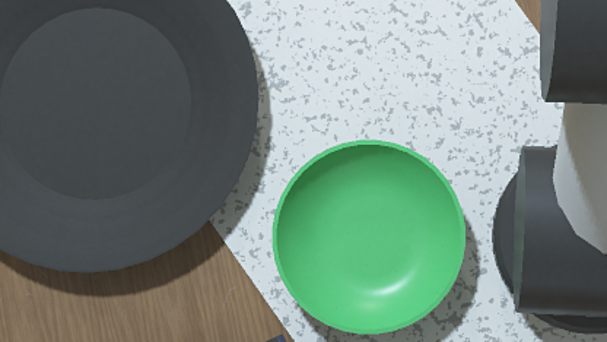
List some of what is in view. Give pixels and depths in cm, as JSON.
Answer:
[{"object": "bowl", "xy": [368, 237], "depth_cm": 79.0}, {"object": "plate", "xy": [88, 101], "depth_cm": 81.8}]

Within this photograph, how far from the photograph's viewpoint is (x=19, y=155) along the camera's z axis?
0.82 m

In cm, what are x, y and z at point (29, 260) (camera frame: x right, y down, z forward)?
(-17.7, 5.8, 79.7)

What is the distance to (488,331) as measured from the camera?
2.560 ft

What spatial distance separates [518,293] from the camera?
25.64 inches

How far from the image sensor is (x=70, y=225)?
80.6 centimetres

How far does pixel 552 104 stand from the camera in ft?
2.58

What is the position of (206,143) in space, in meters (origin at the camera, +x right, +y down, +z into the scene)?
(-0.063, -0.018, 0.800)

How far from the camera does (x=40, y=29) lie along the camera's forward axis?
2.707 feet

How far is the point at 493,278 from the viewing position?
0.78 m

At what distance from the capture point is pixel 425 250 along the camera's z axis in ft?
2.57
